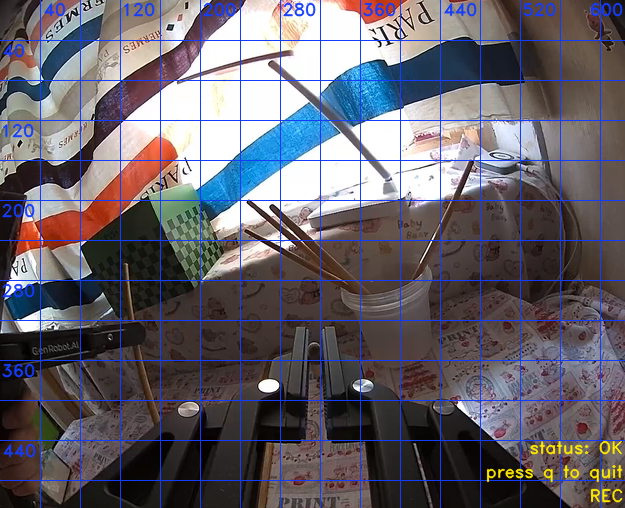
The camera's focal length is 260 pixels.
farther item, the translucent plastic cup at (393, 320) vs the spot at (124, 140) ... The spot at (124, 140).
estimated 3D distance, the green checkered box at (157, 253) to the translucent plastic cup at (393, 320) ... 284 millimeters.
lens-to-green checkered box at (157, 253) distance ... 286 millimeters.
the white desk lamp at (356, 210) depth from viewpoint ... 298 millimeters.
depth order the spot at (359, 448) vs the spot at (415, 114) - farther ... The spot at (415, 114).
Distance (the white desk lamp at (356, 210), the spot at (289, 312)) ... 159 millimeters.
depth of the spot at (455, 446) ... 46 millimeters.
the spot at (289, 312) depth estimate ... 340 millimeters.
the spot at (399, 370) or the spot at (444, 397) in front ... The spot at (444, 397).
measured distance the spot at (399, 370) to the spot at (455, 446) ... 231 millimeters.
